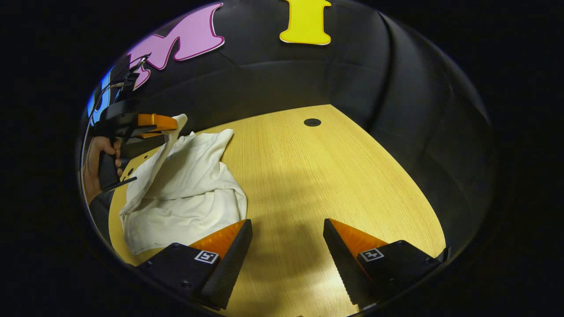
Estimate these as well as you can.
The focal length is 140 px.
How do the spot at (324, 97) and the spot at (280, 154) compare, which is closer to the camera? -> The spot at (280, 154), by the look of it.
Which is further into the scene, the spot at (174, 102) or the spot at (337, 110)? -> My answer is the spot at (337, 110).
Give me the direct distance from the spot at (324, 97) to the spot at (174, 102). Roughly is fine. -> approx 0.56 m
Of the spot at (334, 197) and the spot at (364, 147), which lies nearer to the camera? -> Pretty sure it's the spot at (334, 197).
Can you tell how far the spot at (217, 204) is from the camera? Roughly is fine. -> 0.24 m from the camera.
